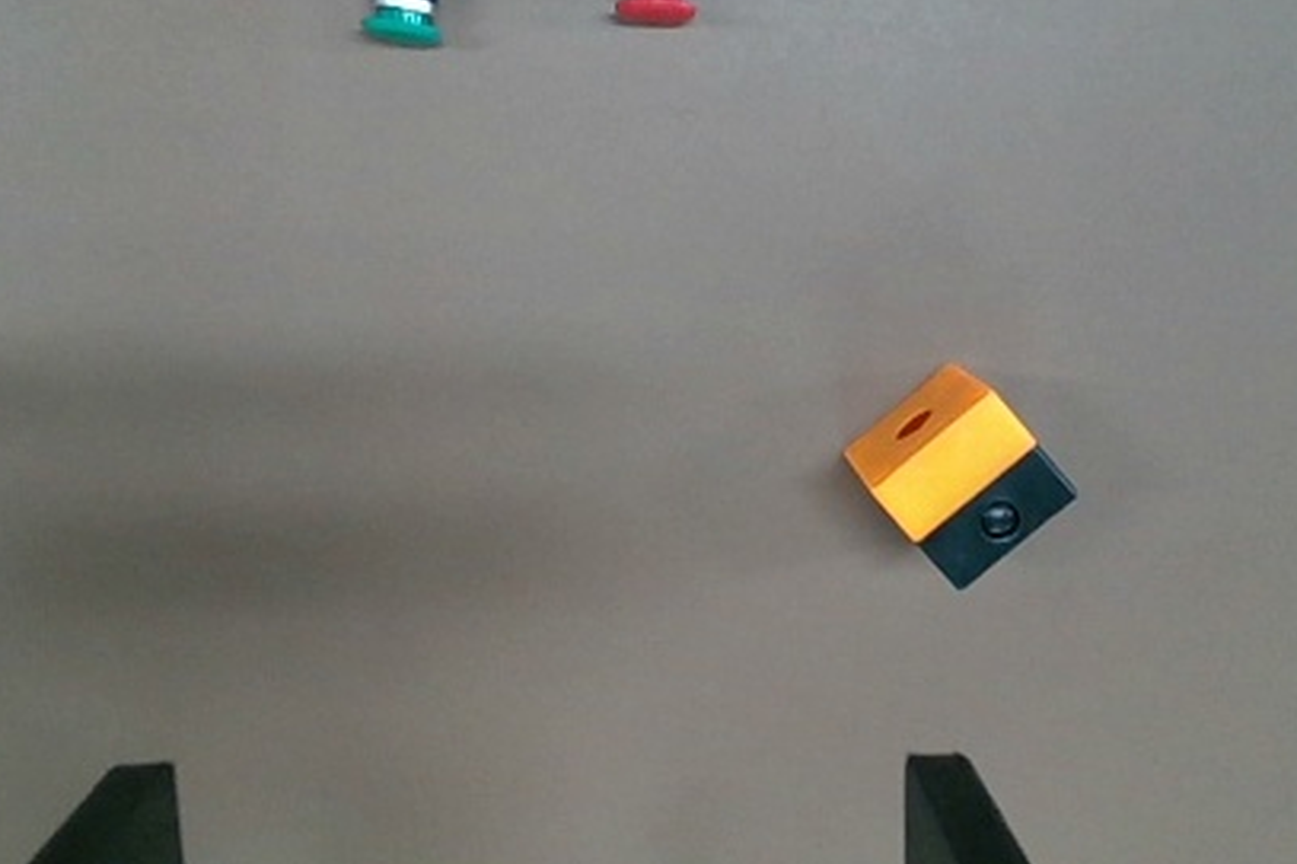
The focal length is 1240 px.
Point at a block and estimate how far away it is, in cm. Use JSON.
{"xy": [954, 467], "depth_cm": 55.5}
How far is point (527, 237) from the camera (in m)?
0.61
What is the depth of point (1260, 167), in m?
0.61
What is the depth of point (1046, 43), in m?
0.60
